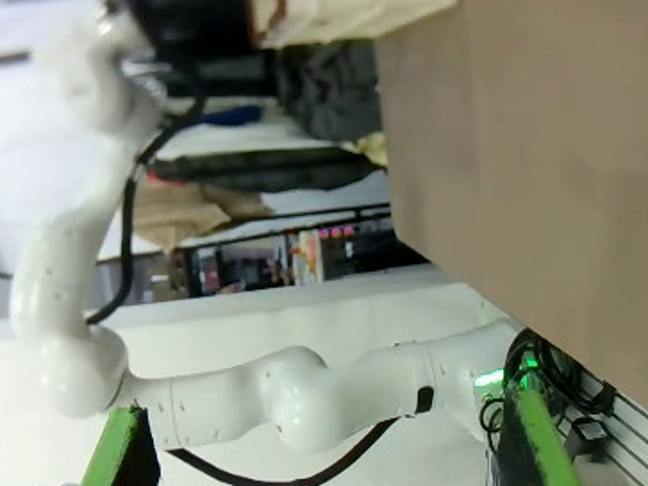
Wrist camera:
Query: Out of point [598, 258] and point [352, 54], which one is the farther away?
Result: Point [352, 54].
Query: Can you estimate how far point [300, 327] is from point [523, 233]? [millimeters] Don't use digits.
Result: One thousand eighty millimetres.
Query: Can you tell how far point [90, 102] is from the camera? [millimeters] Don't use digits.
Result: Eight hundred fifty-six millimetres.
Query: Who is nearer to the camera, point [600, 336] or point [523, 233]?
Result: Point [600, 336].
